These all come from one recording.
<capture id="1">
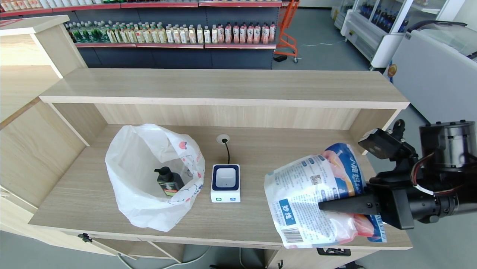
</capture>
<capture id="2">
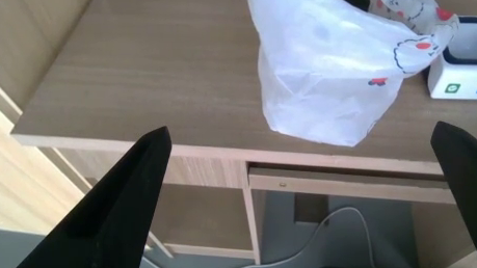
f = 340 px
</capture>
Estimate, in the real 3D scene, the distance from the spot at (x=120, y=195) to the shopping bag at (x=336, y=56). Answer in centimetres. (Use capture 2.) 30.6 cm
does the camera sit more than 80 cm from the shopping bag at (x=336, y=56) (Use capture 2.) nope
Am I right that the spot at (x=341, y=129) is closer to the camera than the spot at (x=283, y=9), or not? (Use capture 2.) nope
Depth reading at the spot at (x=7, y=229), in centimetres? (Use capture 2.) 108.8 cm
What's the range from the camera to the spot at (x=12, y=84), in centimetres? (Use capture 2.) 53.2 cm
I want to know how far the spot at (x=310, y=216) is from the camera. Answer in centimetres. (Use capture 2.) 112.3 cm
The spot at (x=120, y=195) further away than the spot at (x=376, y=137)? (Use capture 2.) nope
